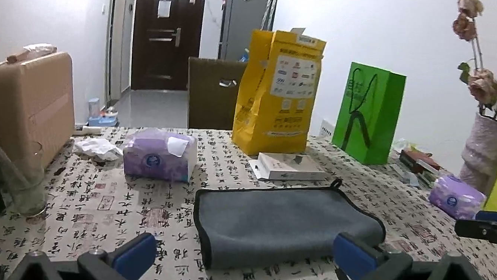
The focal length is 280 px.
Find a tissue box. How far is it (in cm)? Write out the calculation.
Position in the image: (154, 154)
Opposite edges: (157, 178), (163, 130)
Span in the image = √((163 − 157)² + (178 − 130)²) = 48 px
Actual span ≈ 9.2 cm
Depth = focal length × actual span / span in the image = 280 × 9.2 / 48 = 53.7 cm
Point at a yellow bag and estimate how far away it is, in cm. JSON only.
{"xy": [281, 76], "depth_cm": 59.3}
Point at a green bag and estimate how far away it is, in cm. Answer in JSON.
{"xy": [366, 123], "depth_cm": 71.5}
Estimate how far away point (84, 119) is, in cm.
257.4
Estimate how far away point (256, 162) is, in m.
0.643
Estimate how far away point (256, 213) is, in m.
0.437
